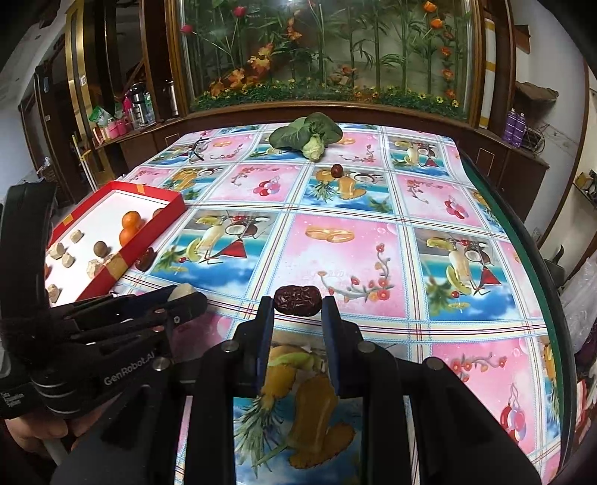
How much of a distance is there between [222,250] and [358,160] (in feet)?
0.964

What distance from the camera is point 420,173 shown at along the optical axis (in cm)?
35.3

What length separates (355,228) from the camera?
0.817 ft

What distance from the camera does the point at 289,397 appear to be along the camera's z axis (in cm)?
13.0

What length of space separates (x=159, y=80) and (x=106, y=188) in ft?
4.296

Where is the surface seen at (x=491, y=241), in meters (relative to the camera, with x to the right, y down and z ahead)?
(0.258, -0.006, 0.220)

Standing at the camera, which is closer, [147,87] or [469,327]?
[469,327]

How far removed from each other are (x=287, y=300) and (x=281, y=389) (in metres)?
0.075

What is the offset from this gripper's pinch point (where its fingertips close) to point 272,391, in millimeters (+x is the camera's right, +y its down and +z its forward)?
(-17, 62, 3)

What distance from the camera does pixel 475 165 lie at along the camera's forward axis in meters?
0.380

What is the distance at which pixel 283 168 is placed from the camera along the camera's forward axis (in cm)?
37.5

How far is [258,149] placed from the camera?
456 mm

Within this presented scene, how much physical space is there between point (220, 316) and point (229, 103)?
4.390ft

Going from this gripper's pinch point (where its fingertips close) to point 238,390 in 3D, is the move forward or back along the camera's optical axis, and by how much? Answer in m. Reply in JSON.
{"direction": "back", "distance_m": 0.069}

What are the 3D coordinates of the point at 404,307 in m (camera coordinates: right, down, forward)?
(0.092, 0.052, 0.174)

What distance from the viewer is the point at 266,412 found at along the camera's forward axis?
12.1 centimetres

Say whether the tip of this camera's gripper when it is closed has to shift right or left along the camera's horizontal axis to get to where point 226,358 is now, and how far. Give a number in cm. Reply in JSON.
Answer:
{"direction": "left", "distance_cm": 2.4}

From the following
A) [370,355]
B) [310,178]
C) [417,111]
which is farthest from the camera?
[417,111]

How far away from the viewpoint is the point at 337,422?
0.114 meters

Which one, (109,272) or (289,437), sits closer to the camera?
(289,437)

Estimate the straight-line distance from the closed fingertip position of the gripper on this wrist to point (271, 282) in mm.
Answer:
77

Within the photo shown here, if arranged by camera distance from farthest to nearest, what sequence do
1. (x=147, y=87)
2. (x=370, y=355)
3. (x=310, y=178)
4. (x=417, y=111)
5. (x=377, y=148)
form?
(x=147, y=87)
(x=417, y=111)
(x=377, y=148)
(x=310, y=178)
(x=370, y=355)

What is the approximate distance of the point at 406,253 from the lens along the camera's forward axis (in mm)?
217

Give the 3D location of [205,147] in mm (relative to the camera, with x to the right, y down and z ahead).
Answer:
(-221, -242, 495)

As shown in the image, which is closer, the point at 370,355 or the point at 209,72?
the point at 370,355

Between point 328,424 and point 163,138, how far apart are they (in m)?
1.608

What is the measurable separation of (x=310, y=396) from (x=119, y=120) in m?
2.052
